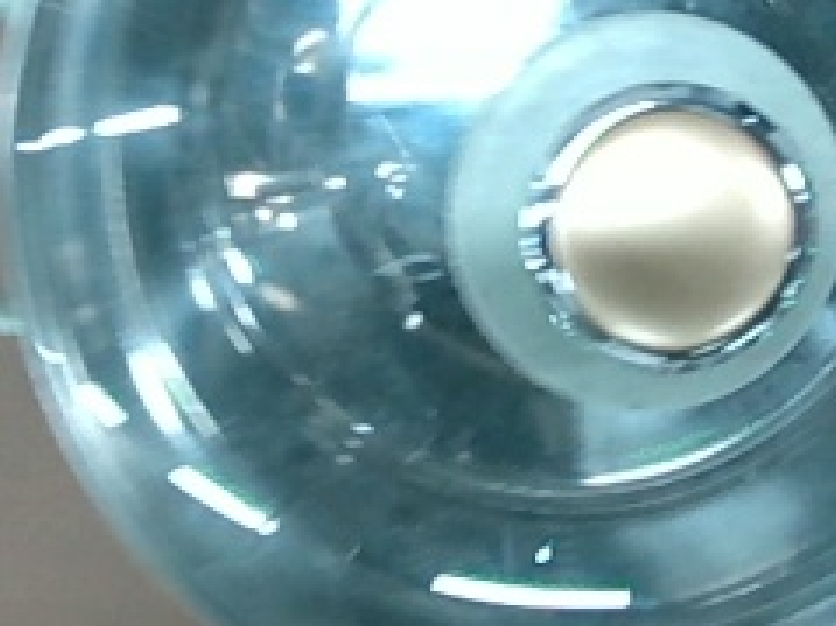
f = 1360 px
Q1. To pick up the tan knob, how wide is it across in mm? Tell me briefly.
A1. Something like 39 millimetres.

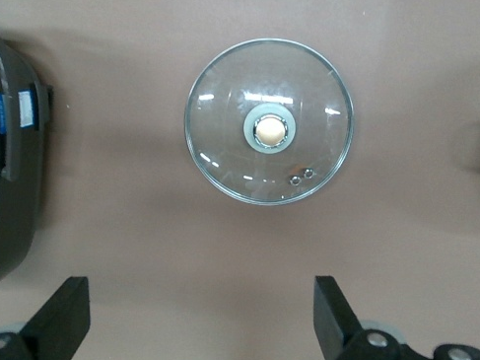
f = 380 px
Q2. To pick up the lid, how wide is it across in mm? Tell me briefly.
A2. Something like 241 millimetres.

